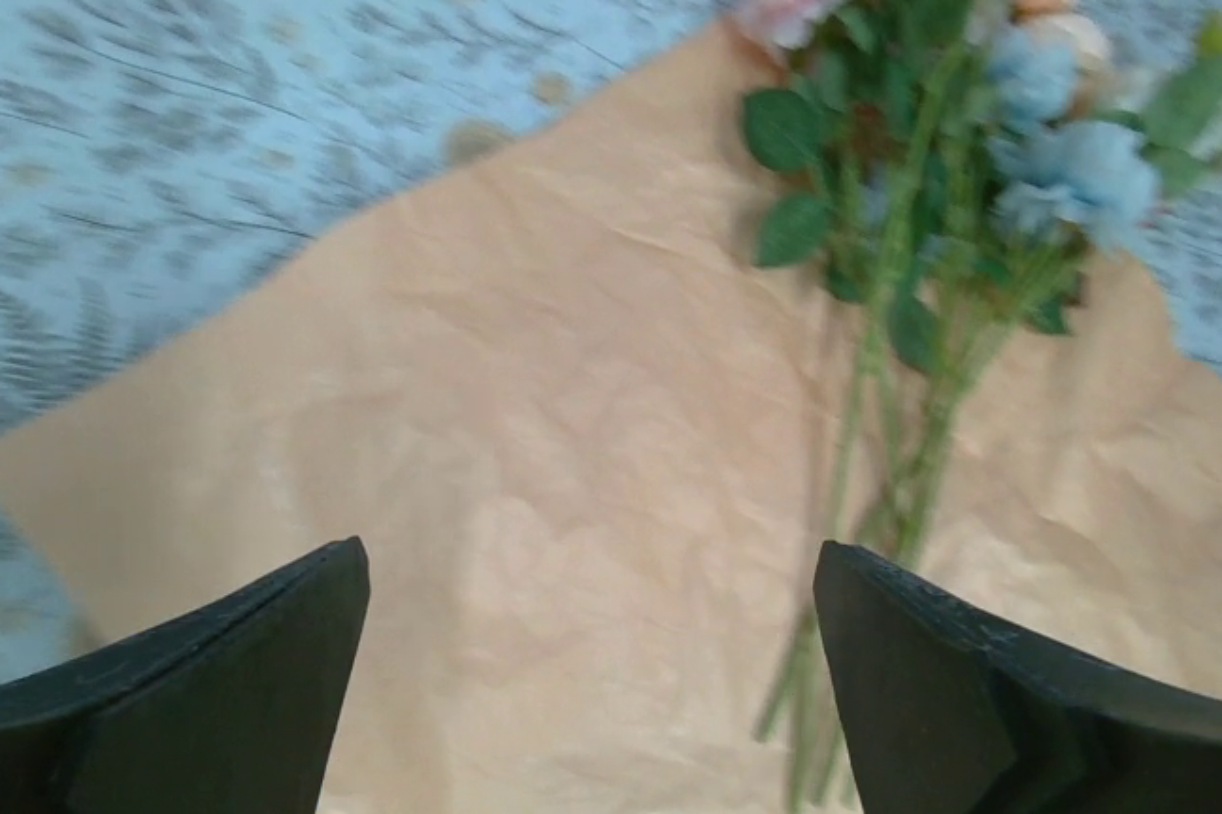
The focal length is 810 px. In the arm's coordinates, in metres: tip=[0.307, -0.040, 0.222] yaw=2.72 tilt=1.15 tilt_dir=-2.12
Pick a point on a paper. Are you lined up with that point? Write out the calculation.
Paper: pixel (517, 390)
Where the gripper would land, going straight down: (468, 624)
Offset right in the picture ≈ 0.017 m
Offset up in the picture ≈ 0.102 m
Picture right, in the arm's axes = (cos(yaw), sin(yaw)) = (cos(2.72), sin(2.72)) = (-0.912, 0.409)
Picture up, in the arm's axes = (-sin(yaw), cos(yaw)) = (-0.409, -0.912)
Move = offset right × picture right + offset up × picture up = 0.017 × (-0.912, 0.409) + 0.102 × (-0.409, -0.912) = (-0.057, -0.086) m
Target = tip + move = (0.307, -0.040) + (-0.057, -0.086) = (0.250, -0.126) m
Length of the move = √((-0.057)² + (-0.086)²) = 0.103 m
Lined up (within 0.02 m)? 0.103 ≥ 0.02, so no
